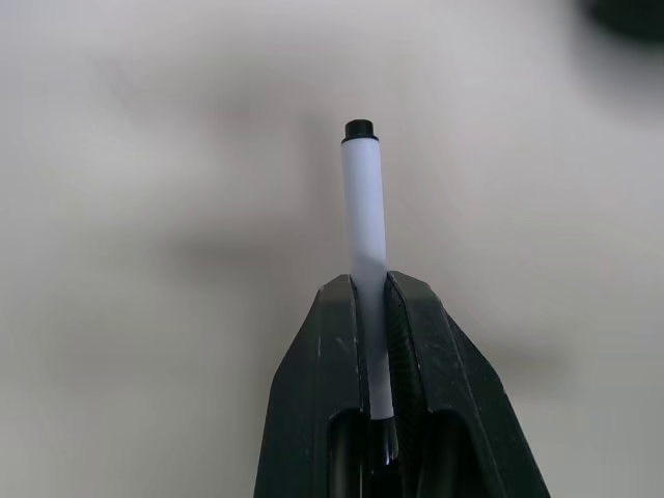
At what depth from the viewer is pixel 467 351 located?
0.07 m

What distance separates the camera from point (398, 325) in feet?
0.25

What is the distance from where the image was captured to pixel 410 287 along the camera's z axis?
0.08m

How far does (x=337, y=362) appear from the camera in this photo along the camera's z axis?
0.214 feet

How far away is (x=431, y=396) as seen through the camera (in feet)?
0.20

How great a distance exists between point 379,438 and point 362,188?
5.2cm

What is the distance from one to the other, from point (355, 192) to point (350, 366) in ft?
0.14

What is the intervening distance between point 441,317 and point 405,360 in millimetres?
11

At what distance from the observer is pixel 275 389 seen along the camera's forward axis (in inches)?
2.50

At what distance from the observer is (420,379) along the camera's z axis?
0.06 m

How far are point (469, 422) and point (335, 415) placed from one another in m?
0.02

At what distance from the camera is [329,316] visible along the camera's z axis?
0.243 ft

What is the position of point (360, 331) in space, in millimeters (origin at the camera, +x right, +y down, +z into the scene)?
(5, 15, 77)

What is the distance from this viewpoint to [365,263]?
0.09 metres

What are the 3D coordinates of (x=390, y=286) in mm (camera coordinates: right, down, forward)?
(12, 8, 87)

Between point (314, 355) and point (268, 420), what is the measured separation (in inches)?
0.50

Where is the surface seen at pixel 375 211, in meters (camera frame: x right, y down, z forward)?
(0.010, -0.009, 0.092)
